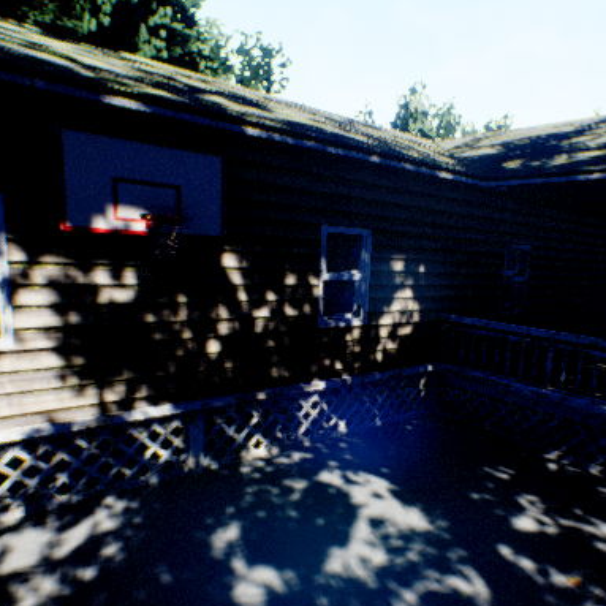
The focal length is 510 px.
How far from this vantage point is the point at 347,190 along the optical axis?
818 cm

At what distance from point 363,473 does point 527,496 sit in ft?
7.67

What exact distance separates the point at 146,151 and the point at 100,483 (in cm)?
404

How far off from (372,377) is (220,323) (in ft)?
9.82

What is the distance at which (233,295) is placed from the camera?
7266mm

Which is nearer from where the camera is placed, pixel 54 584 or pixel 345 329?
pixel 54 584

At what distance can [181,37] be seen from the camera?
27749mm

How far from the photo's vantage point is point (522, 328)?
27.0ft

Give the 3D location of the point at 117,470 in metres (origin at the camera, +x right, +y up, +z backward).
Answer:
(-2.54, -2.37, -7.35)

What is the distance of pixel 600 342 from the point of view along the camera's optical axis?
713 cm

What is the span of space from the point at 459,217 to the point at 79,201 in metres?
6.72

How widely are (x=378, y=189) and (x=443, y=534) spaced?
5493 millimetres

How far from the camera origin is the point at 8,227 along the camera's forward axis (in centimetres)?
581

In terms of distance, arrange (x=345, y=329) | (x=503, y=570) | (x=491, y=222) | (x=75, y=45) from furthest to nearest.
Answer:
(x=491, y=222), (x=75, y=45), (x=345, y=329), (x=503, y=570)

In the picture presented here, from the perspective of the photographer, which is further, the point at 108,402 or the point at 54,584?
the point at 108,402

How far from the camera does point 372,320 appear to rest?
877 centimetres

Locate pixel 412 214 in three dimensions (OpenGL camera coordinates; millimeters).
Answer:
(1986, 1571, -9044)

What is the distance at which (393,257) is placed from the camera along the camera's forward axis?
889 cm

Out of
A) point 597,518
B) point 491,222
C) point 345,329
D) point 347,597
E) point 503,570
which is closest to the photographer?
point 347,597

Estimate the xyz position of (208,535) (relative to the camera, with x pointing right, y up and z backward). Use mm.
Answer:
(-1032, -2591, -5625)

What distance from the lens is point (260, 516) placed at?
6.01 metres

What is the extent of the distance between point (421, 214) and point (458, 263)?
144 centimetres

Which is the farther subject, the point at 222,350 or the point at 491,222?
the point at 491,222
